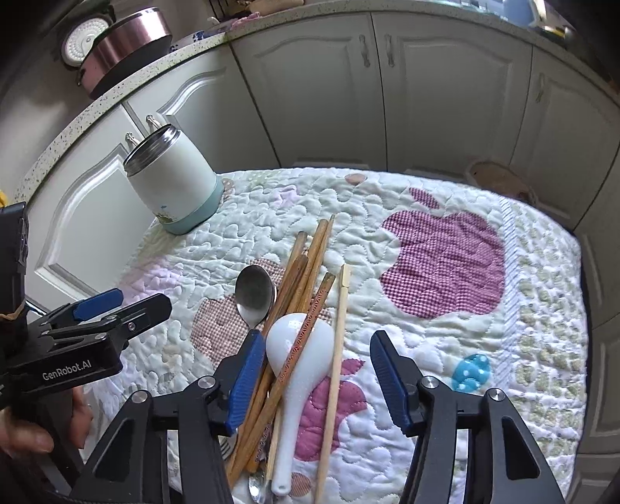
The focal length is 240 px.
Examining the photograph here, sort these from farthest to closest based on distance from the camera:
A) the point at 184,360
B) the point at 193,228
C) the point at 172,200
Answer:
the point at 193,228, the point at 172,200, the point at 184,360

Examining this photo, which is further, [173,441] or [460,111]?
[460,111]

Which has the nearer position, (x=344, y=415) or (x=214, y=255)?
(x=344, y=415)

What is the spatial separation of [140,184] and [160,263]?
0.107 m

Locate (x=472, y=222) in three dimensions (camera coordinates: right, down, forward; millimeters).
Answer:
(158, -52, 194)

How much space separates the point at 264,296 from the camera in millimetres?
203

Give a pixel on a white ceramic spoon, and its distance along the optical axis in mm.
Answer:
(315, 355), 165 mm

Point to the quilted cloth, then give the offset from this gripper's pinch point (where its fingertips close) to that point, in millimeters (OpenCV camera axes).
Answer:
(446, 256), offset (117, -53, 58)

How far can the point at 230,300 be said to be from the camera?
214mm

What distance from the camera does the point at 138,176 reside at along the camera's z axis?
20.3cm

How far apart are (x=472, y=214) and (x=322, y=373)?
204mm

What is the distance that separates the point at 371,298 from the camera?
0.614 feet

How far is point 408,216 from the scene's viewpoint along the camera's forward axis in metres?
0.213

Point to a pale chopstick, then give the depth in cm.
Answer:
(338, 337), 17.5 cm

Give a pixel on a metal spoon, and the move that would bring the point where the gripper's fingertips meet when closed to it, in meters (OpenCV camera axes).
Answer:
(254,292), offset (-0.052, -0.022, 0.076)

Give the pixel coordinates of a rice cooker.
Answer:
(116, 43)

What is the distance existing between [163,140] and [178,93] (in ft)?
1.394

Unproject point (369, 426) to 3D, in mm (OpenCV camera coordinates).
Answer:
(40, 105, 139)

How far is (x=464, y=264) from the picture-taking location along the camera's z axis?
0.589 feet

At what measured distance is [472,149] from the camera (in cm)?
57.6

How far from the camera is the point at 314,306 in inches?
6.48

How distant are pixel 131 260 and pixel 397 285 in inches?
14.50
